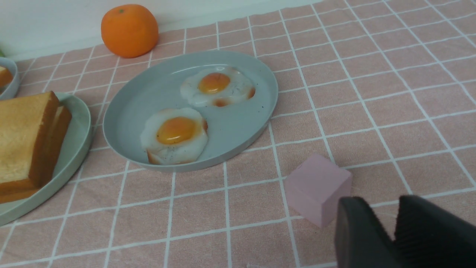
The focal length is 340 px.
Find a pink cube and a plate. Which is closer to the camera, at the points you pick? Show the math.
Pink cube: at (318, 183), depth ≈ 23.3 cm
Plate: at (238, 120), depth ≈ 34.7 cm
Compare the depths: 23.3 < 34.7
Closer to the camera: pink cube
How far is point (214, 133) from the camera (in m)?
0.34
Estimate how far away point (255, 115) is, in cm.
34.6
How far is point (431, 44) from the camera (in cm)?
38.3
